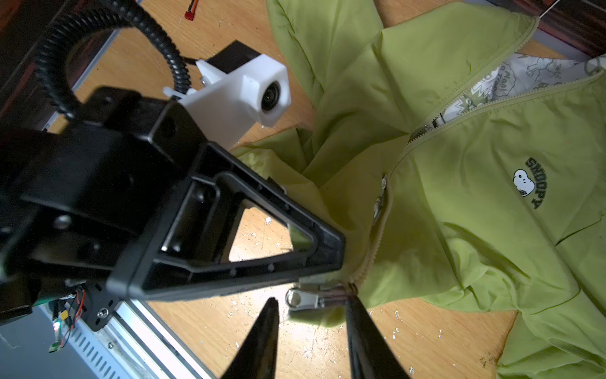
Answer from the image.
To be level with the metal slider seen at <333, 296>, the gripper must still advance 1.1 centimeters.
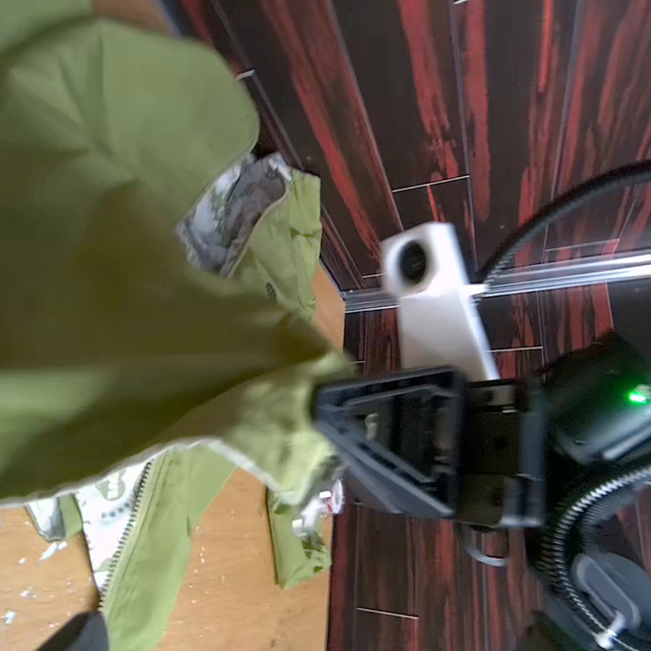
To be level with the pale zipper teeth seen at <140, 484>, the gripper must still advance 21.6 centimeters.
